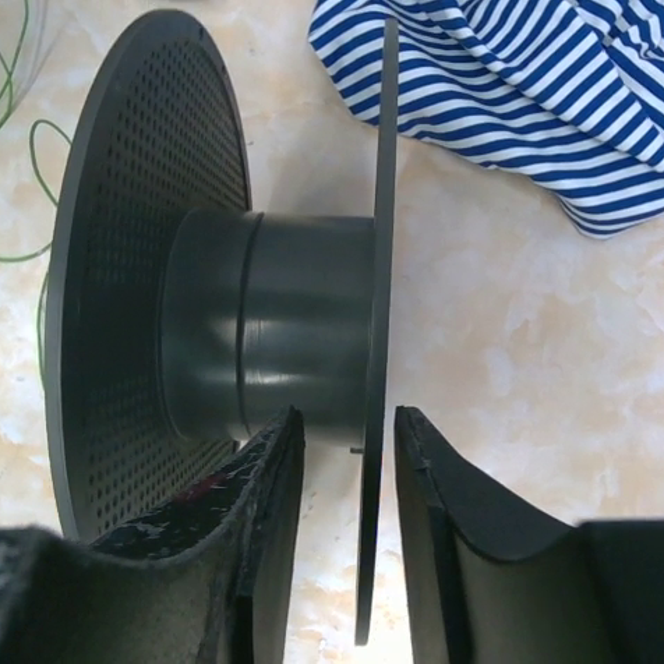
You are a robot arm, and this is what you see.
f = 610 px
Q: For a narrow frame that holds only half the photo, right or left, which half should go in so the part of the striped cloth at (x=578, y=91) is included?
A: right
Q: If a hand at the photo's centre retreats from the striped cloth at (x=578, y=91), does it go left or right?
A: left
